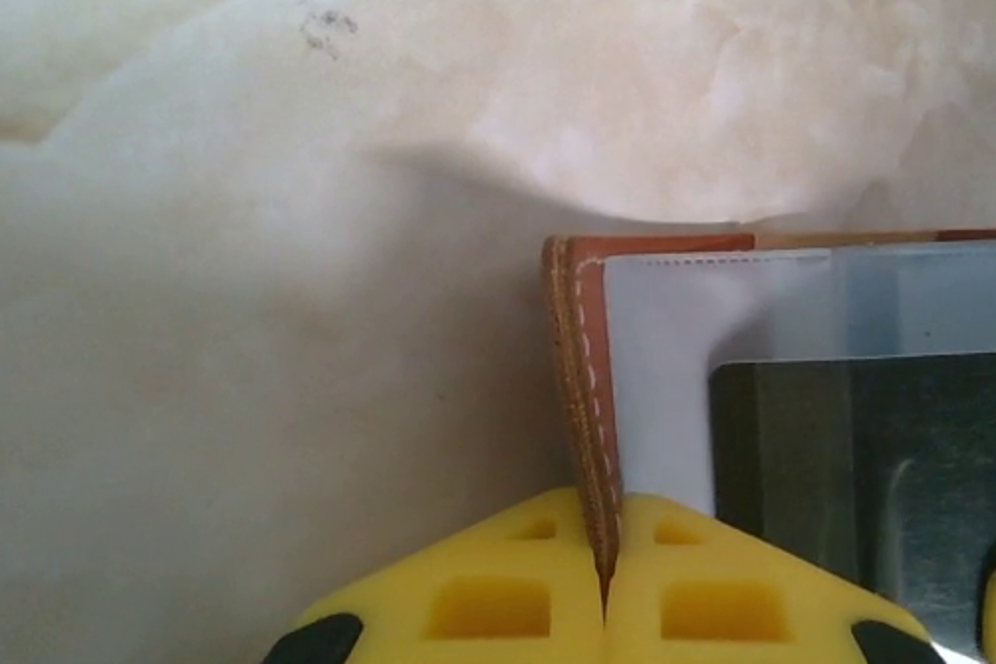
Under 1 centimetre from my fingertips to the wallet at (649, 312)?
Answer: no
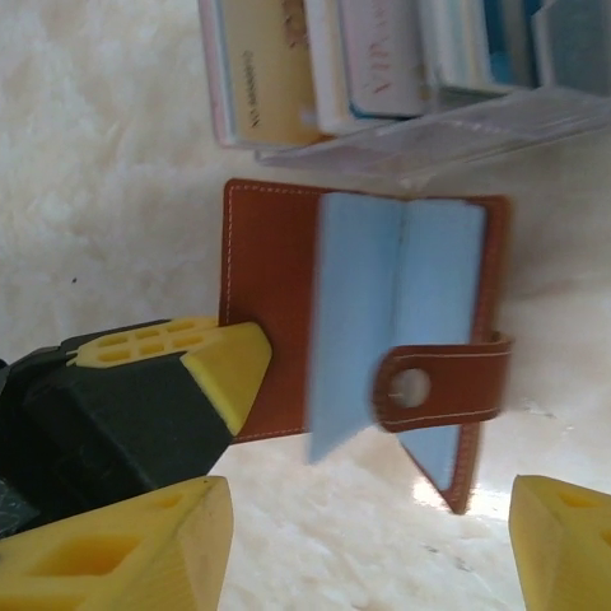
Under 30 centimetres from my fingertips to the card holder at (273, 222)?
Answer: yes
